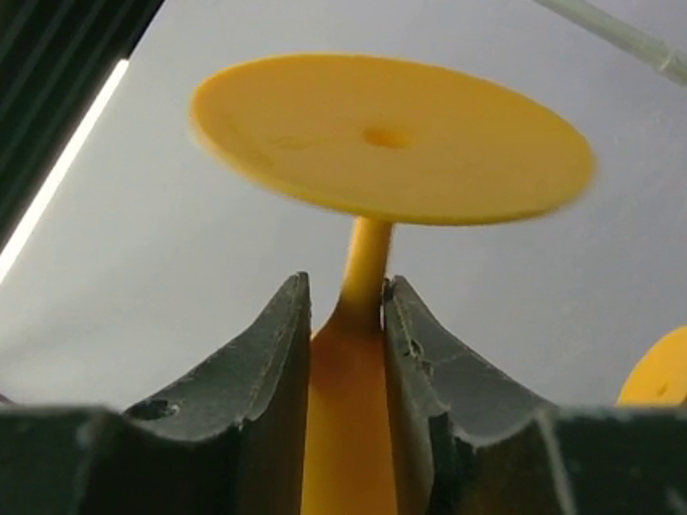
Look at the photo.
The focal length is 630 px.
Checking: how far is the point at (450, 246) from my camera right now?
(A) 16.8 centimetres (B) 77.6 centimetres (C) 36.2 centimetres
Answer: (B)
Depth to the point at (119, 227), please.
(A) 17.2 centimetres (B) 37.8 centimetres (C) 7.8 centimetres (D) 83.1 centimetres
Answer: (D)
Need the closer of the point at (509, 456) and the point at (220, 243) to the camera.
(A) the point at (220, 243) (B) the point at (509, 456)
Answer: (B)
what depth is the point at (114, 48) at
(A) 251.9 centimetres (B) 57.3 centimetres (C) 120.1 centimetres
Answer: (A)
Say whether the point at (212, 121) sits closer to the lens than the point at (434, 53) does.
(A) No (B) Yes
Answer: (B)
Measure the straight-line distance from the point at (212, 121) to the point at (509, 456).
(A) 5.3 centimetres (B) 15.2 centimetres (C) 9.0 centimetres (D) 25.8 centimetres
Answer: (C)
